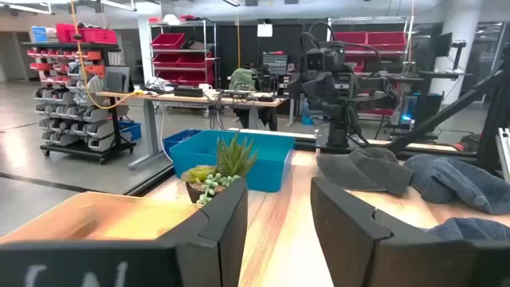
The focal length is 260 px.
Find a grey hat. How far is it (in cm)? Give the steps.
Location: (365, 171)
Edge pixels: (317, 162), (412, 174)
Span in pixels = sqrt((412 - 317)^2 + (174 - 162)^2) = 96 px
True span ≈ 19.5 cm
Depth = focal length * true span / span in pixels = 260 * 19.5 / 96 = 52.8 cm
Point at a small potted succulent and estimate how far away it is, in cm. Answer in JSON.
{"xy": [208, 178], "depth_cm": 40.5}
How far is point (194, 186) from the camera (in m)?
0.409
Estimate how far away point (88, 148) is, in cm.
289.3
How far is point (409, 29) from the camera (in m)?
3.733
